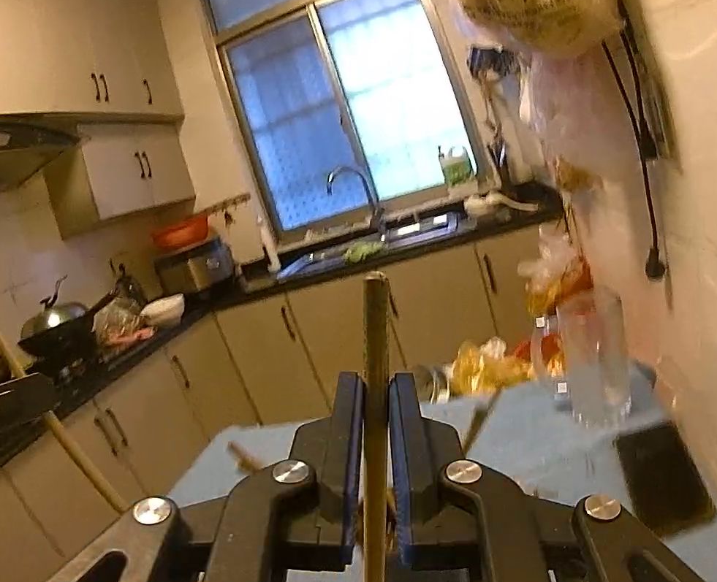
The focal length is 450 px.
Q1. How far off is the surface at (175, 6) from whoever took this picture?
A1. That's 196.1 cm.

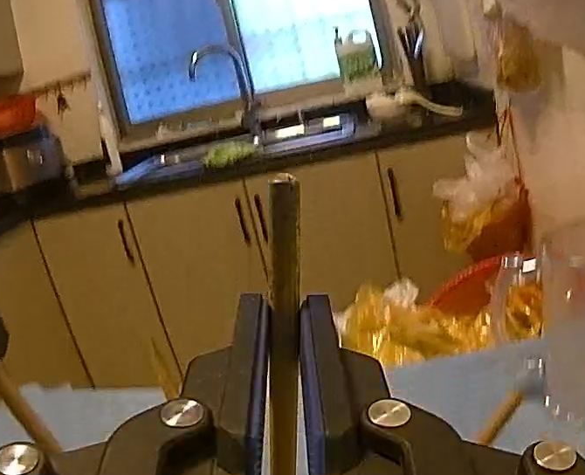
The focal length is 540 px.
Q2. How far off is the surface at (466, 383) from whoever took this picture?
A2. That's 46.1 cm.

